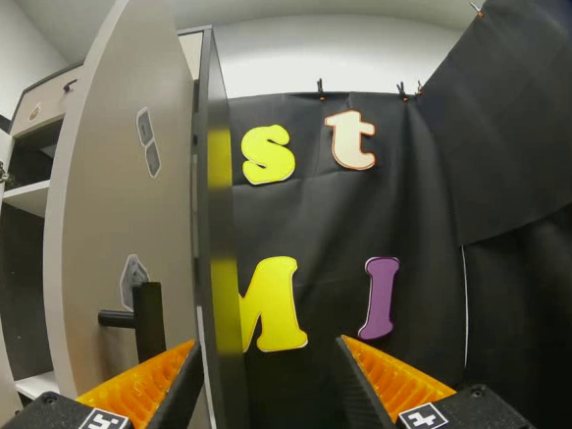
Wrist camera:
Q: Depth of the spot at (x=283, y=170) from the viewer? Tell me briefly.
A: Roughly 89.8 centimetres from the viewpoint.
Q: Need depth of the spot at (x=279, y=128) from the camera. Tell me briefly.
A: Looks like 93.7 centimetres.
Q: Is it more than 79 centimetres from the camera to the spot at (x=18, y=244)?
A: no
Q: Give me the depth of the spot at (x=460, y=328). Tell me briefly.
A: I'd say 80.2 centimetres.
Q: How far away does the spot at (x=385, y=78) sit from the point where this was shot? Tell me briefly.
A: The depth is 107.1 centimetres.
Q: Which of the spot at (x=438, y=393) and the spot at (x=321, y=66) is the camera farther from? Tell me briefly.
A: The spot at (x=321, y=66) is further away.
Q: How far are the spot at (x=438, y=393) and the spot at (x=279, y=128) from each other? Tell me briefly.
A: Somewhere around 94.7 centimetres.
